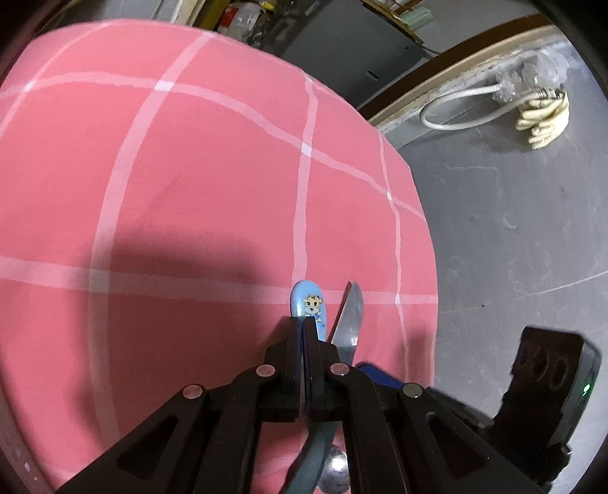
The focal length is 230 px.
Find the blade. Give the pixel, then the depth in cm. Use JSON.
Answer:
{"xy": [350, 315], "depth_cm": 14.2}

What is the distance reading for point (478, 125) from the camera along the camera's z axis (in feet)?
1.508

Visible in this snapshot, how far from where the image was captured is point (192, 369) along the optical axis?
0.085 m

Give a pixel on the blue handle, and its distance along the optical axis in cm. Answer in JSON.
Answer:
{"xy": [309, 304], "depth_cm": 12.6}

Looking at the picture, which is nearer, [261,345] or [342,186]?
[261,345]

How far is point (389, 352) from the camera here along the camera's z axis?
0.538 feet

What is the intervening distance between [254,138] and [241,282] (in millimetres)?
81

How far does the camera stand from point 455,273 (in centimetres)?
54.1

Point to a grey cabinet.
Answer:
(342,45)

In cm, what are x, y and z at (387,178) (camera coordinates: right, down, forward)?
(9.0, -8.9, 21.8)

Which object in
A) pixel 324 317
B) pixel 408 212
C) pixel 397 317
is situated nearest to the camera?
pixel 324 317

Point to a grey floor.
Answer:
(512, 227)

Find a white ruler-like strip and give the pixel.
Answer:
(15, 448)

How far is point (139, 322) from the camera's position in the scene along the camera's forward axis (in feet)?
0.248

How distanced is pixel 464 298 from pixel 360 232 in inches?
20.91

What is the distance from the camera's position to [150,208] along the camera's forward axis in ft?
0.267

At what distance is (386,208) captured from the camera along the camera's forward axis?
20.0cm

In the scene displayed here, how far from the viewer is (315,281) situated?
13.7cm

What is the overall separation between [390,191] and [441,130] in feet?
2.119

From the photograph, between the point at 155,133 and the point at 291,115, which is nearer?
the point at 155,133

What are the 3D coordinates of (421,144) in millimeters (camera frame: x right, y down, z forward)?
(419, -413, 649)

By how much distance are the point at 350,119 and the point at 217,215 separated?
6.94 inches
